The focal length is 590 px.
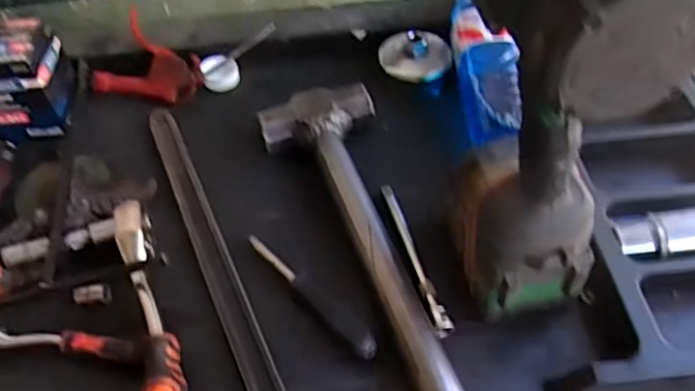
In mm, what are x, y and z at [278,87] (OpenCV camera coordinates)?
(-75, -119, 644)

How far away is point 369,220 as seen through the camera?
477 mm

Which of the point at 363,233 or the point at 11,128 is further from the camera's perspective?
the point at 11,128

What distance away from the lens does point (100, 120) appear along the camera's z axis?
631 mm

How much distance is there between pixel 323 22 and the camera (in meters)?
0.65

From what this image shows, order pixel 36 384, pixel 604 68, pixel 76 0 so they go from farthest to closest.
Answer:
1. pixel 76 0
2. pixel 36 384
3. pixel 604 68

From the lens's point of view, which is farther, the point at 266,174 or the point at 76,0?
the point at 76,0

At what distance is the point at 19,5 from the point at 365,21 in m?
0.74

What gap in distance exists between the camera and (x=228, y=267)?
48.9 cm

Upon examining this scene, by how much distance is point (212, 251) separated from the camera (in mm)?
498

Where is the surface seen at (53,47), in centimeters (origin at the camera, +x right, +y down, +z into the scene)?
(-28.9, -14.6, 57.7)

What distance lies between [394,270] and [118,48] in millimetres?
399

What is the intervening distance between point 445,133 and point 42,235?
37.6cm

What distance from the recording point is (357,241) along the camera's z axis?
46.6 cm

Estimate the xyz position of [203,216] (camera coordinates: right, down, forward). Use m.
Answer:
(-0.128, 0.019, 0.521)

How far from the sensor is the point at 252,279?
48.2cm

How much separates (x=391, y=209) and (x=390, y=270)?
3.00 inches

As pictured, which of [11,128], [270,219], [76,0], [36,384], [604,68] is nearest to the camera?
[604,68]

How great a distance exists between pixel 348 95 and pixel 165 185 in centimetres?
19.0

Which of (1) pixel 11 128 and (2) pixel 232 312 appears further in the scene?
(1) pixel 11 128

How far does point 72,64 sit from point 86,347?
1.061ft

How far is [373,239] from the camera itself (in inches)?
18.29

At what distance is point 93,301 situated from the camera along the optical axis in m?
0.47
